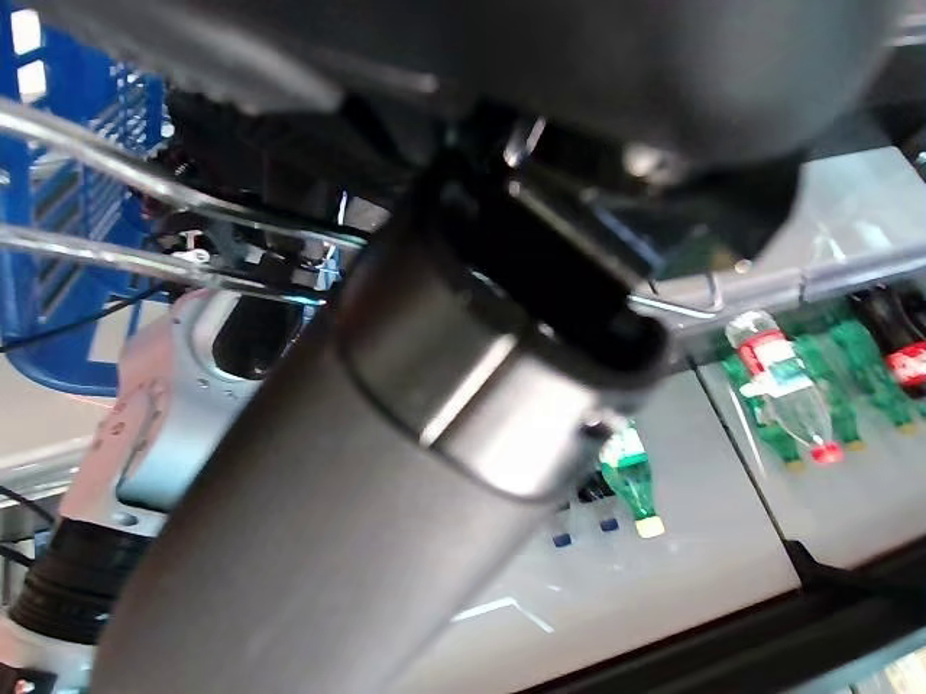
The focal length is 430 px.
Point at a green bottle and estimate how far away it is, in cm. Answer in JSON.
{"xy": [625, 461], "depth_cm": 52.0}
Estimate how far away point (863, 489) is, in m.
0.744
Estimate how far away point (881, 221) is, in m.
0.922
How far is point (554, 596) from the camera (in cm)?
67.8
